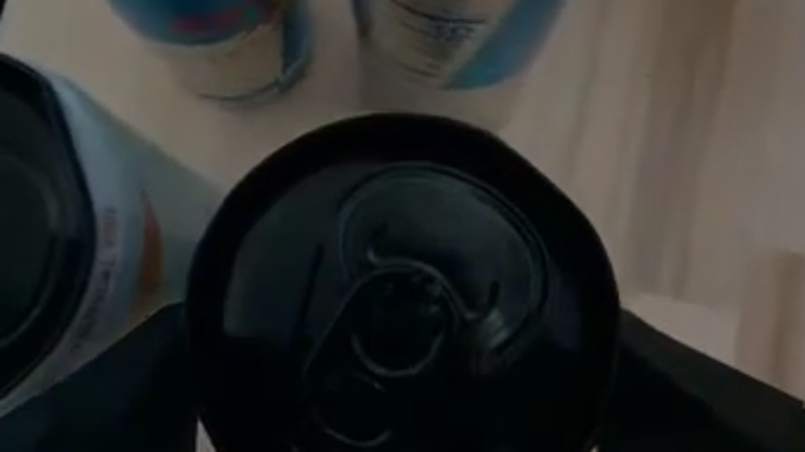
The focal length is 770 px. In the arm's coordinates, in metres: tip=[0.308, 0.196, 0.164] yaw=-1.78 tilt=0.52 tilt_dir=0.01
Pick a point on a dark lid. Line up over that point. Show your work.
Dark lid: pixel (401, 304)
Going straight down, the gripper lands at: (412, 354)
Error right in the image ≈ -0.001 m
Error up in the image ≈ 0.006 m
Image right, in the arm's axes = (cos(yaw), sin(yaw)) = (cos(-1.78), sin(-1.78)) = (-0.208, -0.978)
Image up, in the arm's axes = (-sin(yaw), cos(yaw)) = (0.978, -0.208)
Move = error right · image right + error up · image up = -0.001 · (-0.208, -0.978) + 0.006 · (0.978, -0.208) = (0.006, 0.000) m
New position = tip + move = (0.308, 0.196) + (0.006, 0.000) = (0.314, 0.196) m
Distance to move = √(0.006² + 0.000²) = 0.006 m
Already lined up (within 0.02 m)? 0.006 < 0.02, so yes
